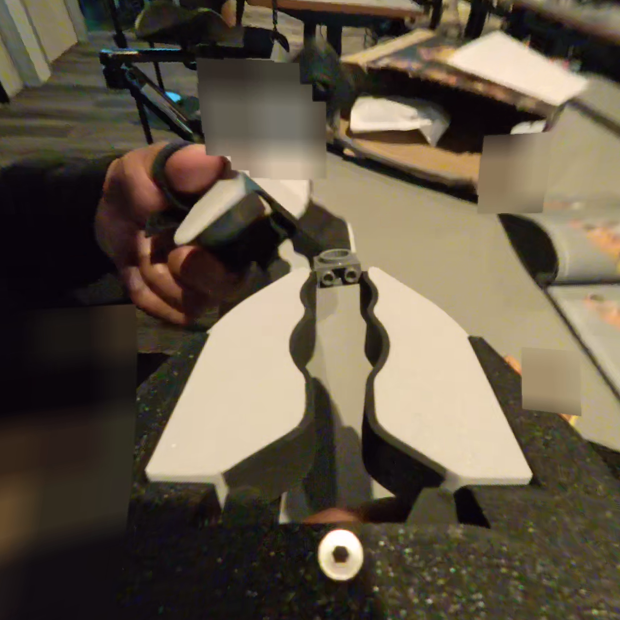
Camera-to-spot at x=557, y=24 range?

Approx. 2284 mm

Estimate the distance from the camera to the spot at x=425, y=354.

Approx. 87 mm

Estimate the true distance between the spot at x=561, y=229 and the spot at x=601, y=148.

Approx. 337 mm

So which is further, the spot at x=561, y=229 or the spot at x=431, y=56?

The spot at x=431, y=56

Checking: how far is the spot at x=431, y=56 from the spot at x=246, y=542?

Approx. 590 mm

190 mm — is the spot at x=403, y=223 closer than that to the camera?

No

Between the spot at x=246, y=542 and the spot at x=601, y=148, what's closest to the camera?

The spot at x=246, y=542

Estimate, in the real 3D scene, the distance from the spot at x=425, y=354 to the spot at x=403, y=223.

Approx. 284 mm

